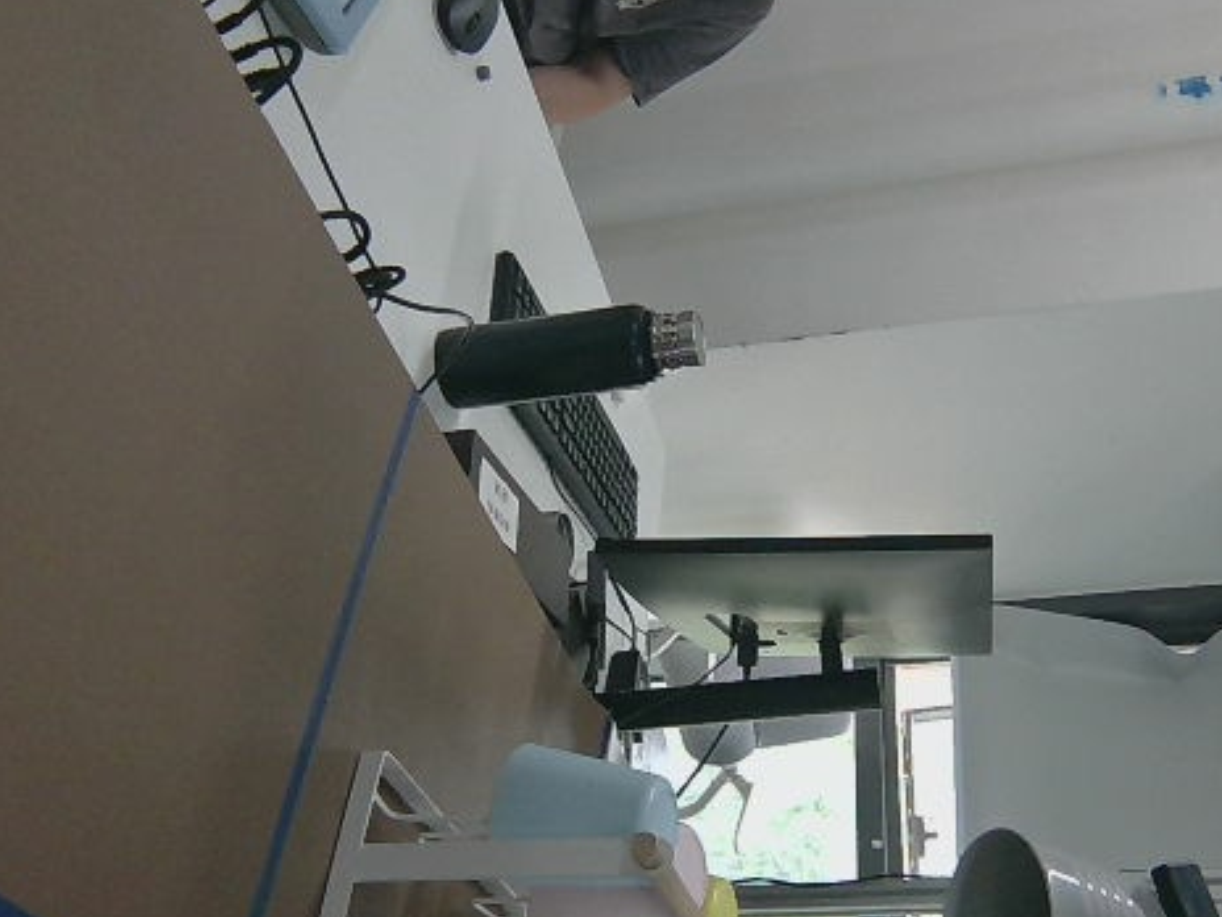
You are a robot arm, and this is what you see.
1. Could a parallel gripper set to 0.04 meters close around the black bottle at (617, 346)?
nope
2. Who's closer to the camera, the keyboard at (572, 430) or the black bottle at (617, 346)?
the black bottle
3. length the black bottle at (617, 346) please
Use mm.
227 millimeters
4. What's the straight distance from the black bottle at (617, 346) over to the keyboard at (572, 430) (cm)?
32.9 centimeters
